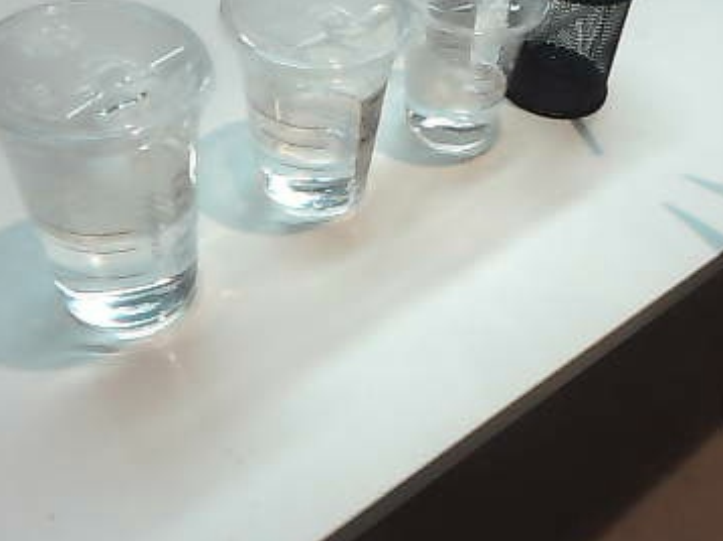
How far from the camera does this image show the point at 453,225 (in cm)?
55.5

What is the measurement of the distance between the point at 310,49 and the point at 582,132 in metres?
0.242

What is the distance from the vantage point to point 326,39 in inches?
18.46

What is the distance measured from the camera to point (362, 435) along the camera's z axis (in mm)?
457

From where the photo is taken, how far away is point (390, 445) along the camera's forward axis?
17.90 inches

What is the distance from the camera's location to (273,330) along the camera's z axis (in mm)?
497

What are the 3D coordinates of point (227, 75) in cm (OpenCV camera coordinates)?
(-8.9, -13.2, 63.3)

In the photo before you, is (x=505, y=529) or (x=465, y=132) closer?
(x=465, y=132)

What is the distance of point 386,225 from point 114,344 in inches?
6.51

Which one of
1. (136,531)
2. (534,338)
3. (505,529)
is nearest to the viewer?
(136,531)

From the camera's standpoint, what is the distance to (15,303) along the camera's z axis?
0.499 m

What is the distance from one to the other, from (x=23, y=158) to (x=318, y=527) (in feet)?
0.657

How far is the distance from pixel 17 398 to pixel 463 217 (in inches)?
10.23

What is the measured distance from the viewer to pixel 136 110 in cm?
39.0

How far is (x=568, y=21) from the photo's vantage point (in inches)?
22.94

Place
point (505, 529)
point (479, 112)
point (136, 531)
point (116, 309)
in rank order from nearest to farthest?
point (136, 531), point (116, 309), point (479, 112), point (505, 529)

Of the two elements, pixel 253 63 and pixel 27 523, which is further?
pixel 253 63

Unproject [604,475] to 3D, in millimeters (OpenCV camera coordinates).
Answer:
(352, 299, 1309)

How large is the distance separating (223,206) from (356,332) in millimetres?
118

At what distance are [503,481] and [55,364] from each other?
0.926 metres

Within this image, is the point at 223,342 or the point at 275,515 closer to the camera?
the point at 275,515

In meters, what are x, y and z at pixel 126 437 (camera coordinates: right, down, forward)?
(-0.108, 0.077, 0.451)

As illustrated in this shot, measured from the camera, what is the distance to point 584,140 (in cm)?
61.8
